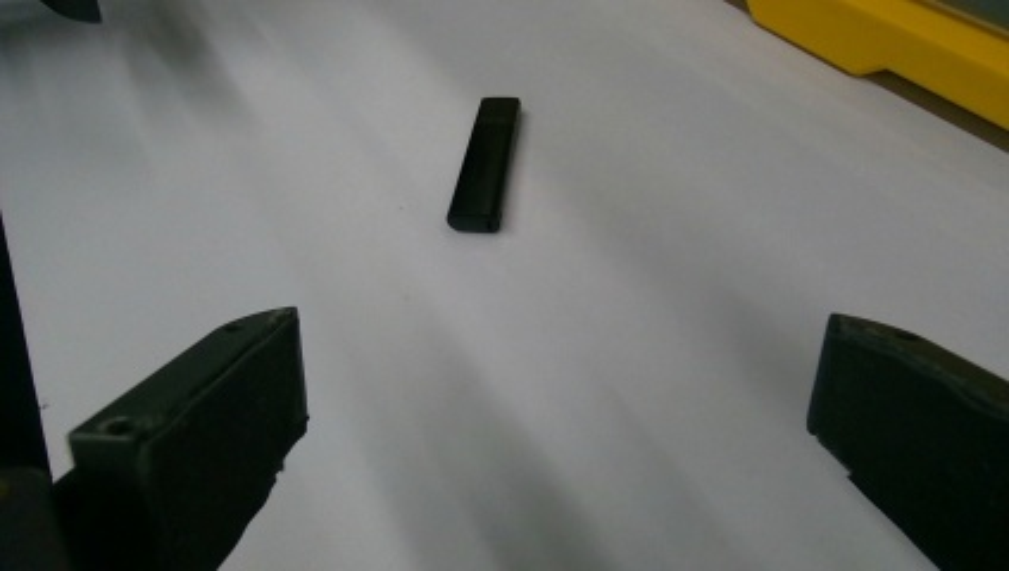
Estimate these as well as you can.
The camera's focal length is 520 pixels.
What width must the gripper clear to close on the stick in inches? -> ~0.6 inches
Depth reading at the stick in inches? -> ~7.3 inches
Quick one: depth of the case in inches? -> ~7.0 inches
